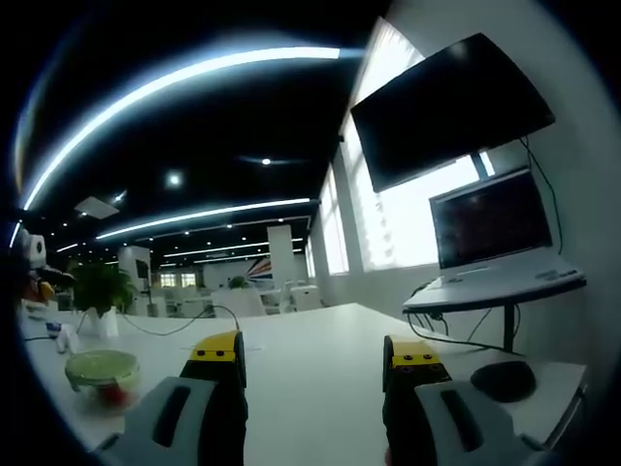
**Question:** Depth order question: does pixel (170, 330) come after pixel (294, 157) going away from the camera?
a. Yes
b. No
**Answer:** b

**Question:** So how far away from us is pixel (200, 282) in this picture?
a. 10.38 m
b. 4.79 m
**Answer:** b

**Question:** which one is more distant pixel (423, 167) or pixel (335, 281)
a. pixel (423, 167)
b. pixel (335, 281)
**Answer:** b

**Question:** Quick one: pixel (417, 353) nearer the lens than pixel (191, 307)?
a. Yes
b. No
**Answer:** a

